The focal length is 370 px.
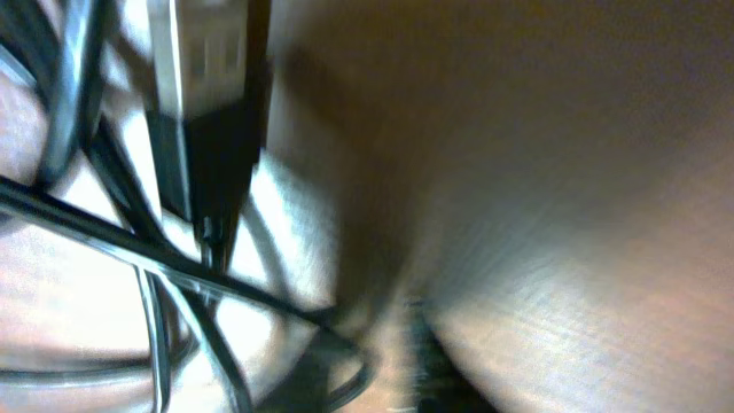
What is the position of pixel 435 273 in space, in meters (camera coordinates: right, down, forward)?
(0.017, 0.016, 0.087)

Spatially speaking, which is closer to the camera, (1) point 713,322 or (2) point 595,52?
(2) point 595,52

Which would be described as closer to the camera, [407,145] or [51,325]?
[407,145]

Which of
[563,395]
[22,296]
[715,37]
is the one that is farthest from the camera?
[563,395]

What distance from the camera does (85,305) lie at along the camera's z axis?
9.1 cm

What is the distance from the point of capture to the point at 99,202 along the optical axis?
0.07 meters

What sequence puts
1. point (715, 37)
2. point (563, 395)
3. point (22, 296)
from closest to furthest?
point (715, 37) < point (22, 296) < point (563, 395)

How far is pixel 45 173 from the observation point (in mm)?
69

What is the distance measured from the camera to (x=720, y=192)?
0.08 metres

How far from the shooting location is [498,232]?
8.1 centimetres

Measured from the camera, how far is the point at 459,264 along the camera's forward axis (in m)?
0.09

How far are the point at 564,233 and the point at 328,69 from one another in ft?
0.20

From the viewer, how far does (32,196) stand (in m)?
0.07

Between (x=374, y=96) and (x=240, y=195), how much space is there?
0.03 m

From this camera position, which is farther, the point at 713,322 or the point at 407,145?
the point at 713,322

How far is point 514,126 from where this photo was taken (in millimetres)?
67

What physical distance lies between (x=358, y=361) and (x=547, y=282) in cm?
5.5

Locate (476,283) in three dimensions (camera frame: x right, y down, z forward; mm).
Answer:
(27, 19, 90)

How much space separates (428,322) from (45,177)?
0.293 feet

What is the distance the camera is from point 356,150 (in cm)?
6.9

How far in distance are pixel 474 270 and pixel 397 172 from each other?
0.109 ft

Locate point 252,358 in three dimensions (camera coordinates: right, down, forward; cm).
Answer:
(-3.1, 4.3, 10.4)
